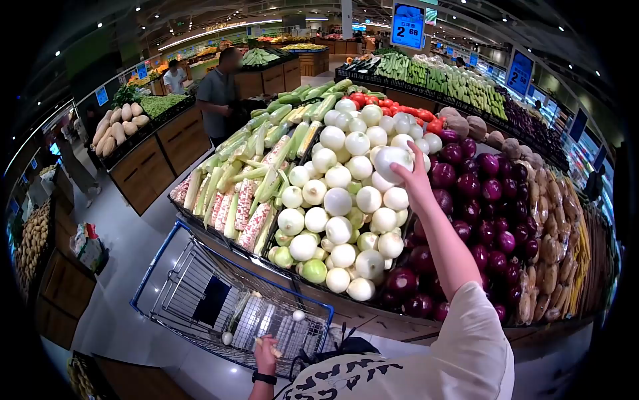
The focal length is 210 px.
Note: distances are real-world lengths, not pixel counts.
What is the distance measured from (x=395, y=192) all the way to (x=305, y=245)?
351 mm

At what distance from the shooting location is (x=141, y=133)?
1.66m

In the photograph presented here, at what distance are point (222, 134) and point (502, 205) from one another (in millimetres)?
2044

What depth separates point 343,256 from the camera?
2.107ft

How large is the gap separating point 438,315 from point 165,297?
3.394 ft

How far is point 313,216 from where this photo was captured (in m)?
0.71

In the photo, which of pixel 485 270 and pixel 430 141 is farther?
pixel 430 141

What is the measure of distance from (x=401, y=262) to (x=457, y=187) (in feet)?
1.08

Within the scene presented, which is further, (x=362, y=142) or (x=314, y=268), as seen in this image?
(x=362, y=142)

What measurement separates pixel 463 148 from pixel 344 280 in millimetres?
744

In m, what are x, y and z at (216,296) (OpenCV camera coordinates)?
(-0.525, 0.522, 0.867)

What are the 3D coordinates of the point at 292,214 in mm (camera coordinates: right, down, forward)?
(-88, 68, 701)

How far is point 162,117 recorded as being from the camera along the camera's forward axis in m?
1.90

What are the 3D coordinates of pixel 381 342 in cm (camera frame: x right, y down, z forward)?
(49.3, 114.6, 123.8)

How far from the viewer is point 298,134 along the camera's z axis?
2.967ft

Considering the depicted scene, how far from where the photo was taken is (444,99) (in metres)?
2.28

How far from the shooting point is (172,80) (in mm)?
2505

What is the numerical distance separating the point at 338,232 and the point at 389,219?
177 millimetres

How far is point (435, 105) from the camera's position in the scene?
255.2cm

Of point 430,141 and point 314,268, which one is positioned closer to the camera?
point 314,268

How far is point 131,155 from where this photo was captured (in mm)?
1558
